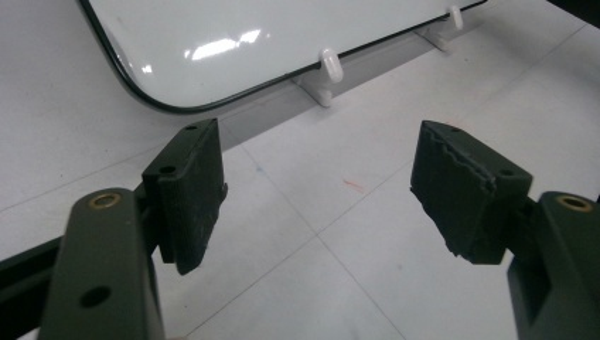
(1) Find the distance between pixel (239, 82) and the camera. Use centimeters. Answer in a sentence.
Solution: The distance between the lens and pixel (239, 82) is 16.4 centimeters.
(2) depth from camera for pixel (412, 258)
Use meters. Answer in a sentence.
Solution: The depth of pixel (412, 258) is 0.167 meters.
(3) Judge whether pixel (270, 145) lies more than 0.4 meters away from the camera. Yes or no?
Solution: no
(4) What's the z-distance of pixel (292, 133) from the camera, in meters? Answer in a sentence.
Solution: The z-distance from the camera to pixel (292, 133) is 0.197 meters.
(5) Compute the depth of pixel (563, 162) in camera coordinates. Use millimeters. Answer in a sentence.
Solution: The camera sees pixel (563, 162) at a depth of 251 millimeters.
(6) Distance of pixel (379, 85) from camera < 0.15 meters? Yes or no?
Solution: no
